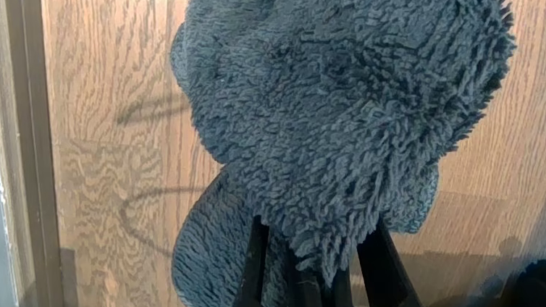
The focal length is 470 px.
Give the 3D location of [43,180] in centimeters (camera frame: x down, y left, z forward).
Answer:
(3.0, 24.9, 50.7)

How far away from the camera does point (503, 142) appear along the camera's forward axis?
0.509 meters

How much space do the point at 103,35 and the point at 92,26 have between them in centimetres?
1.3

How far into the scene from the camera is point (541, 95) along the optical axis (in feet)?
1.602

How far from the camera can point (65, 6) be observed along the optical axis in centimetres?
45.9

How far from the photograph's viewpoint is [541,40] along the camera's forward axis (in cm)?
46.7

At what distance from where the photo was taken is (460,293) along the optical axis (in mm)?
588

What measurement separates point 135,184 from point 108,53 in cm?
14.7

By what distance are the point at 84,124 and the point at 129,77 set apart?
7.5 centimetres

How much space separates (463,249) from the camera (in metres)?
0.563

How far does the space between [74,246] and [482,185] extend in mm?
488

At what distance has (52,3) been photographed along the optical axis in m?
0.458

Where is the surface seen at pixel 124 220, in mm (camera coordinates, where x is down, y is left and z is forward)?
(80, 176, 553)

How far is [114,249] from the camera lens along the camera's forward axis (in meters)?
0.569

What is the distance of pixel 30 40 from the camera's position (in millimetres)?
447

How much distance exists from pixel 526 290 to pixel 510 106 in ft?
0.699

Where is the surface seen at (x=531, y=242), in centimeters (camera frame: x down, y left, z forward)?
(10.8, -31.1, 55.7)

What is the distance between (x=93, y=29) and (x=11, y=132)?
125 millimetres
